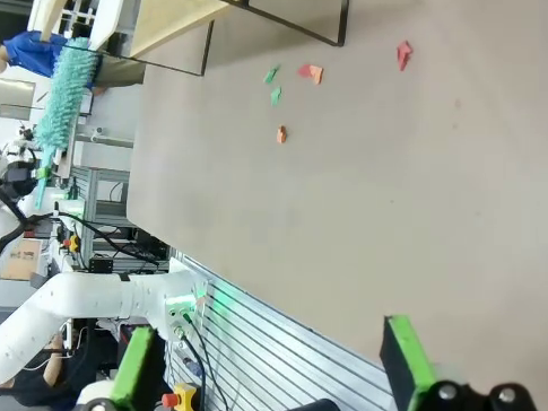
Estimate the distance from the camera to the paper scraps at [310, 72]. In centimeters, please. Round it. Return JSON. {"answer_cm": 55}
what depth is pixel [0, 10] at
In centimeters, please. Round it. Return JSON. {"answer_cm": 388}
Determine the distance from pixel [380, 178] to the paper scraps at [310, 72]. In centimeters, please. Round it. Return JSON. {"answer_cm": 20}
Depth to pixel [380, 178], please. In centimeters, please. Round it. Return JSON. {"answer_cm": 45}
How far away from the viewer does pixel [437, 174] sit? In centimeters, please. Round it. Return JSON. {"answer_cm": 39}
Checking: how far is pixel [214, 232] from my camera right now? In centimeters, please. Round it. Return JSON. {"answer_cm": 73}
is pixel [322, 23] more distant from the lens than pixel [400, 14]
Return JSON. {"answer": true}
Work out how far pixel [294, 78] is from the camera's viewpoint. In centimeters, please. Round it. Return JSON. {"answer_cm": 58}
